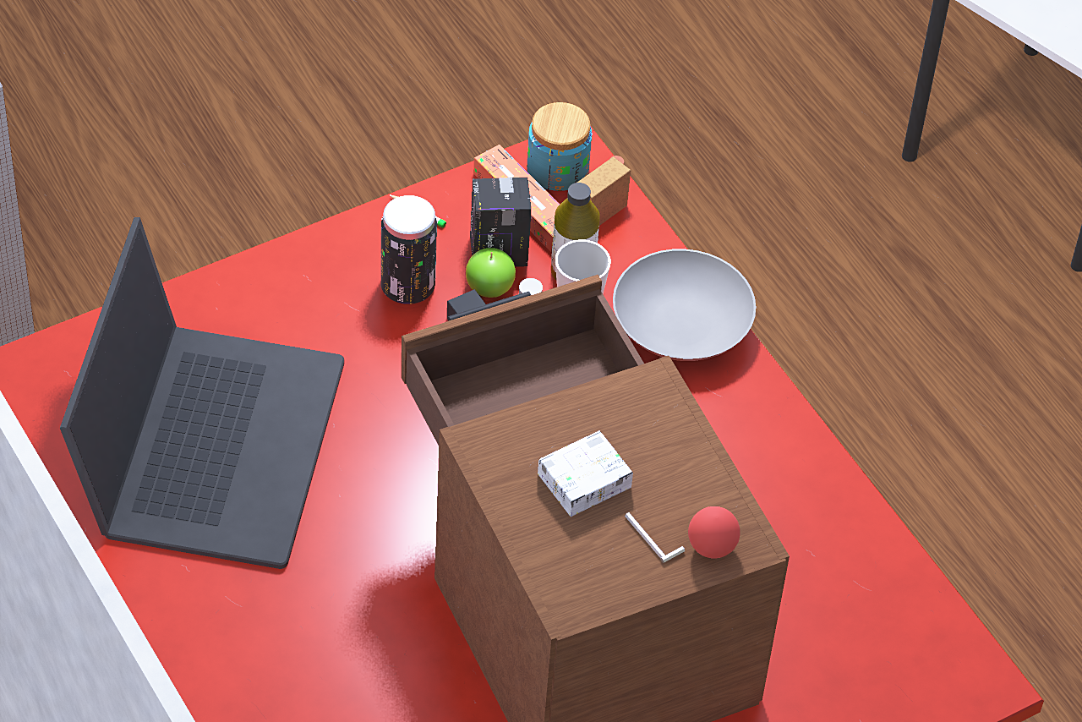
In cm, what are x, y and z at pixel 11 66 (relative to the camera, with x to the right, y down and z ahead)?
(-97.5, -54.3, 560.6)

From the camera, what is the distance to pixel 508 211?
4.029m

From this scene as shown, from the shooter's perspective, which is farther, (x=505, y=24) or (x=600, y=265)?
(x=505, y=24)

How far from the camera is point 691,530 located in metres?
3.431

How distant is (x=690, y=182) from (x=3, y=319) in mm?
1260

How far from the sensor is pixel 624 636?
3433mm

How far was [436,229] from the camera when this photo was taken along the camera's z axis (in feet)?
13.092

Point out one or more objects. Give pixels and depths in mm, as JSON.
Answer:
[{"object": "ball", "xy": [713, 532], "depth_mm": 3415}]

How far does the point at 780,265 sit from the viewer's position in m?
5.388

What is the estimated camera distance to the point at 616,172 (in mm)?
4137

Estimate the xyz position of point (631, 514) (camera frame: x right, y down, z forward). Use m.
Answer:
(0.104, 0.176, 3.491)

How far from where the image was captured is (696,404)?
3.596 metres

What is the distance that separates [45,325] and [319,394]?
1.396m

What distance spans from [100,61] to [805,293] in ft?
4.523

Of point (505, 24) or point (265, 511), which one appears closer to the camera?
point (265, 511)

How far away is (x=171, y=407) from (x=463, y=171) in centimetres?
57.5

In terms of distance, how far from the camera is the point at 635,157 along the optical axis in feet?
18.158
